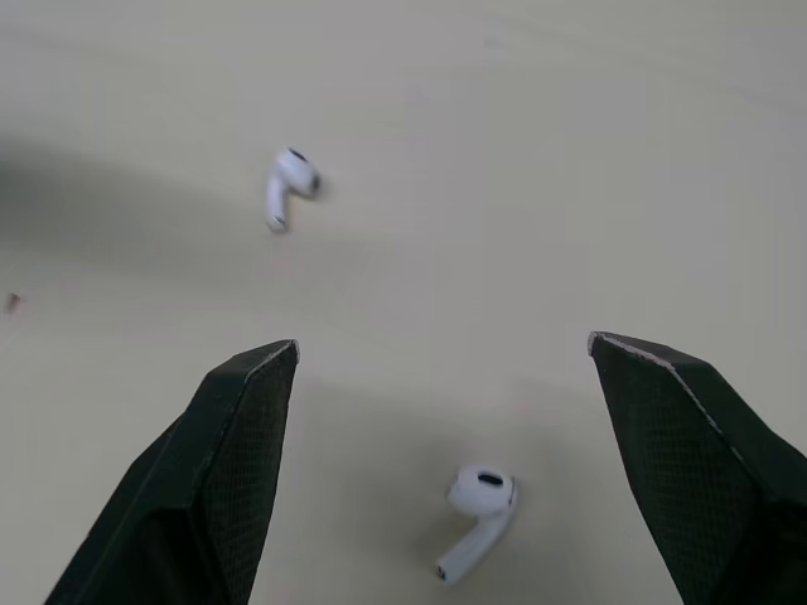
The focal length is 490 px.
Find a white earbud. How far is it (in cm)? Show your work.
Position in the image: (483, 492)
Opposite edges: (454, 582), (492, 469)
Apparent span = √((492 − 454)² + (582 − 469)²) = 119 px
True span ≈ 2.9 cm
Depth = focal length × true span / apparent span = 490 × 2.9 / 119 = 11.9 cm
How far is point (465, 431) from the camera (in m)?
0.135
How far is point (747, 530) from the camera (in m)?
0.059
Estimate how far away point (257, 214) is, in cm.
18.0
